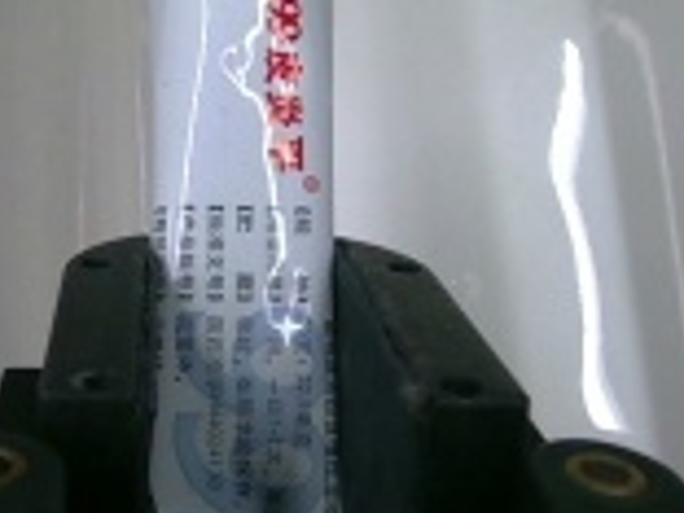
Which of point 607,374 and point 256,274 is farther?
point 607,374

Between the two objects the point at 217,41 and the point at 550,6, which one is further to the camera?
the point at 550,6

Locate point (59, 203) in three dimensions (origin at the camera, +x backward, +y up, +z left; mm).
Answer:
(-223, 13, 68)

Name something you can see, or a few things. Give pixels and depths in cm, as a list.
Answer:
- white tube [234, 160]: 8.7 cm

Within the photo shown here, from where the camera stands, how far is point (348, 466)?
0.09 m

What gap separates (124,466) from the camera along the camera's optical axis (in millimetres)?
68

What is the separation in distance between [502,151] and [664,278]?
0.05 meters

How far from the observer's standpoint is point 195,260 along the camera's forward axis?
3.39 inches

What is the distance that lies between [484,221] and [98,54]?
0.10m

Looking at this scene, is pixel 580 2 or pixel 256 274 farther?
pixel 580 2

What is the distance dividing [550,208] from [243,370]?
0.17 meters

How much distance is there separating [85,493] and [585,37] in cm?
20.8

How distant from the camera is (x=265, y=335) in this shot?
0.08 meters

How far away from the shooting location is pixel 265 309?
0.278 feet

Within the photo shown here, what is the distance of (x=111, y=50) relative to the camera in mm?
239

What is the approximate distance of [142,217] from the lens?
23.2 centimetres

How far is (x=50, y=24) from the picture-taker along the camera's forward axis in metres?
0.23

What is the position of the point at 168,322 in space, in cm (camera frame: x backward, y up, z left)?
(-8.5, -0.6, 1.6)
